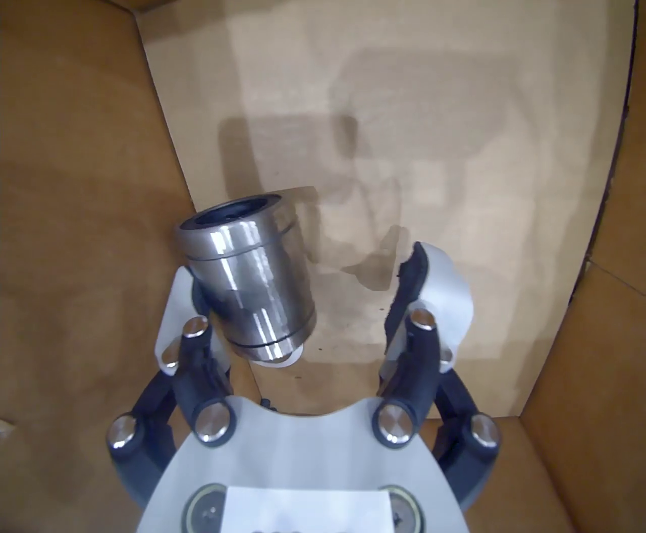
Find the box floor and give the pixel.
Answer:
(404, 150)

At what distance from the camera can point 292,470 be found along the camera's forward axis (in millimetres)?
53

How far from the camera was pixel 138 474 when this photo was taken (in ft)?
0.193

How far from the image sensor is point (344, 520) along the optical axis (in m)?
0.045

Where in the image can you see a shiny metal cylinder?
[247, 283]

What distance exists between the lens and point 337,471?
0.052 metres
